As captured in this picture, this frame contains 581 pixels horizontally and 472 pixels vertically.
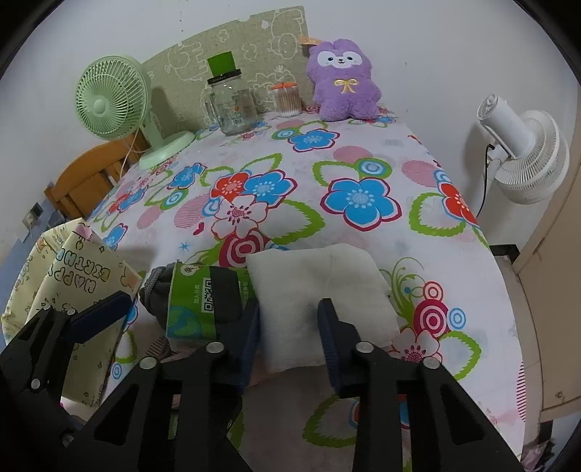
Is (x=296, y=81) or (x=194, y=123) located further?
(x=194, y=123)

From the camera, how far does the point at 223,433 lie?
0.207ft

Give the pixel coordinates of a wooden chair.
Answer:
(87,174)

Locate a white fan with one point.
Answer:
[523,153]

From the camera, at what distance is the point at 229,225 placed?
0.23 meters

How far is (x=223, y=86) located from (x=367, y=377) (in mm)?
487

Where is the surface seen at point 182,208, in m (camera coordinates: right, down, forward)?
(-0.143, -0.054, 0.275)

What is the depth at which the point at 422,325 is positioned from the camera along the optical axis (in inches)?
4.95

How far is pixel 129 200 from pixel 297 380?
0.44m

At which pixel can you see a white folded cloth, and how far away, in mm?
(320, 276), 137 mm

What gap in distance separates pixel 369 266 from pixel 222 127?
1.412ft

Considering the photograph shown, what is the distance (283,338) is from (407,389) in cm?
6.9

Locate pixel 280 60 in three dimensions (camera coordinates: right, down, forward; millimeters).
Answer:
(-20, -453, 397)

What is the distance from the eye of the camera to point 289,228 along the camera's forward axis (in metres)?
0.21

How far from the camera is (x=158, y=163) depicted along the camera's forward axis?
0.45 m

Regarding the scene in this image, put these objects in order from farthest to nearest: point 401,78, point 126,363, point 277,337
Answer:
point 401,78 > point 126,363 > point 277,337

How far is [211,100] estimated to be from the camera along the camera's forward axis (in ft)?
1.21

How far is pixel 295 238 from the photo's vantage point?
198 mm

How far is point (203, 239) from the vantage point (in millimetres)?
224

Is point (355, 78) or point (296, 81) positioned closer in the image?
point (355, 78)
